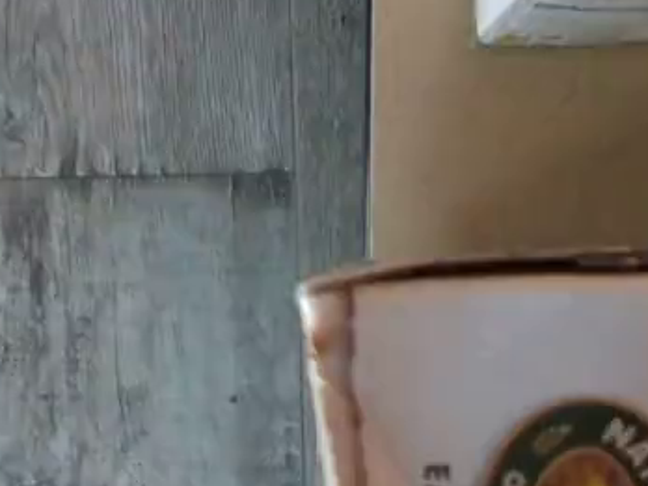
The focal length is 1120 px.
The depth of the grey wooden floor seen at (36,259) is 399 millimetres.
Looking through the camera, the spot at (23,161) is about 400 millimetres away.
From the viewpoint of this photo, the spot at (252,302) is 399 millimetres away.
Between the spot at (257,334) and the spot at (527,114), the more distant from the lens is the spot at (257,334).
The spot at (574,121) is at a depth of 317 millimetres.
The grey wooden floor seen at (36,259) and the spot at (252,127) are 90 millimetres apart.
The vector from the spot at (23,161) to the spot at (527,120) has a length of 183 millimetres.
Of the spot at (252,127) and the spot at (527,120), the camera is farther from the spot at (252,127).
